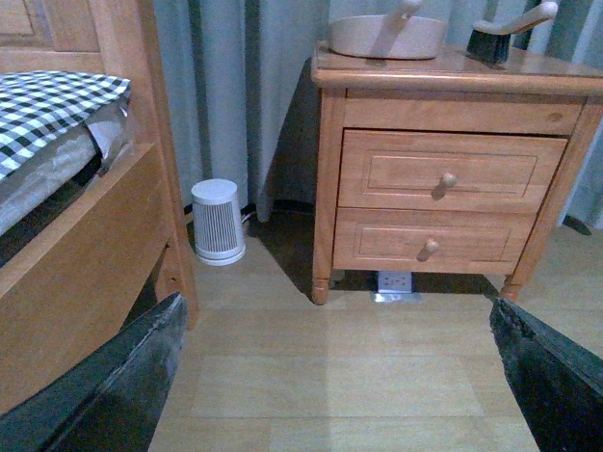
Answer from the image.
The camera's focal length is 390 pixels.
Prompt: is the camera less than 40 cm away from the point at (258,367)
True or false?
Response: False.

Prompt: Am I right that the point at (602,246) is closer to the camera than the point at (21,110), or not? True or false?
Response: False.

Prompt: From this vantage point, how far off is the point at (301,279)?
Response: About 94.9 cm.

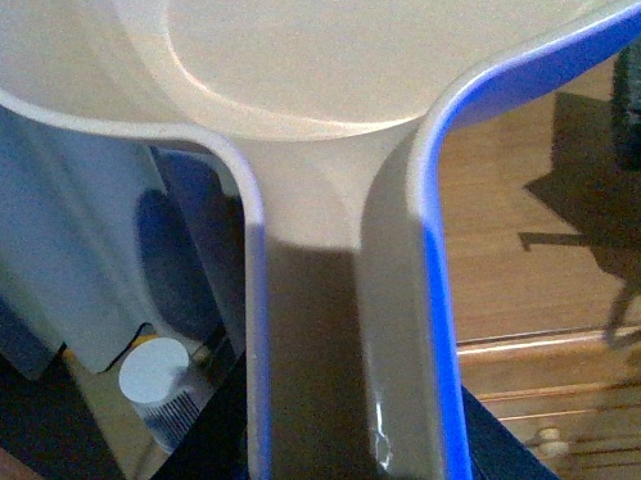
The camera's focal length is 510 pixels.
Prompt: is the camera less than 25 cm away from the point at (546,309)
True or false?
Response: False.

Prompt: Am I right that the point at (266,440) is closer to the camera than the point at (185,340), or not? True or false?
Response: True.

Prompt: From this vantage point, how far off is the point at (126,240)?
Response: About 72.8 cm.

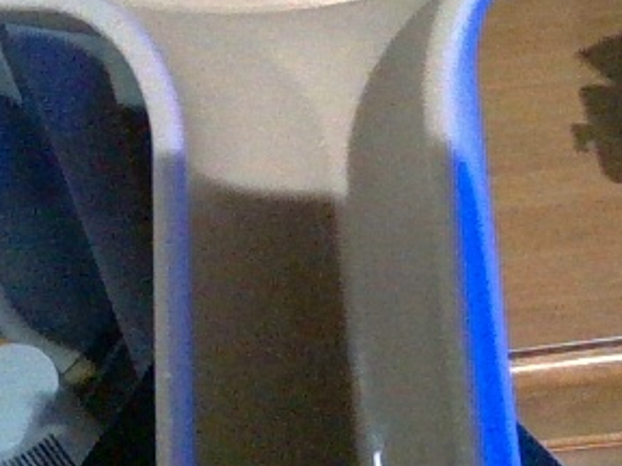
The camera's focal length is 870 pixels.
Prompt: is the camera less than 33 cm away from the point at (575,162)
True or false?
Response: False.

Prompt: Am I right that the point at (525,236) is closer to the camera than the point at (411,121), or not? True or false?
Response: False.

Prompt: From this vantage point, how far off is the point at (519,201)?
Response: About 42.9 cm.

